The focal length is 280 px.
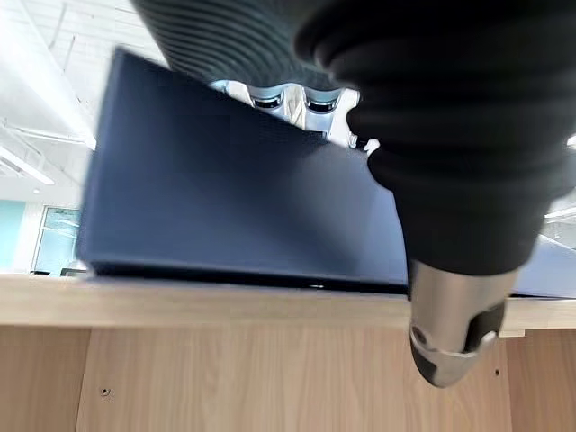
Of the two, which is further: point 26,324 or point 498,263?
point 26,324

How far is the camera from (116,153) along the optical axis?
2.99 inches

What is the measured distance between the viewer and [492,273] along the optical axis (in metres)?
0.067

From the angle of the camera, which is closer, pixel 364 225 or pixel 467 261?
pixel 467 261

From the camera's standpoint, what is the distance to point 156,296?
10.0 cm

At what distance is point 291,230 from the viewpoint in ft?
0.317

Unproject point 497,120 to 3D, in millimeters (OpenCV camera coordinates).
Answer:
(36, -20, 51)

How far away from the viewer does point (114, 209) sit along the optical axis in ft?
0.237

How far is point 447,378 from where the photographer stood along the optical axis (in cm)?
8.8

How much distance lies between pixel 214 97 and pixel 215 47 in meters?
0.013

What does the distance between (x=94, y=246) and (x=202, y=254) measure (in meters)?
0.026

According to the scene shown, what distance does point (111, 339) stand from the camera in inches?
12.05

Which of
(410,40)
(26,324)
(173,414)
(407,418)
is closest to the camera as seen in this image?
(410,40)

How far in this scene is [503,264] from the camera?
0.065 m

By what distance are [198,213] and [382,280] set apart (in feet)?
0.253

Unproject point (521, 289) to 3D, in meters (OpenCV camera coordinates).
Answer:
(0.124, 0.031, 0.155)

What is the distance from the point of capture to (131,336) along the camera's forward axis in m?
0.309

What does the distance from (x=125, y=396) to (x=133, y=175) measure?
0.331 metres

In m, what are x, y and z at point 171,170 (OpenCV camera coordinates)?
(-0.035, -0.018, 0.081)

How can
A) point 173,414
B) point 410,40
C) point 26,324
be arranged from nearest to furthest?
point 410,40
point 26,324
point 173,414

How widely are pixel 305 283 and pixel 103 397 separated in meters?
0.326

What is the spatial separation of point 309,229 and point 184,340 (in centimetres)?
28.0

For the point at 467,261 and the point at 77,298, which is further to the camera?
the point at 77,298
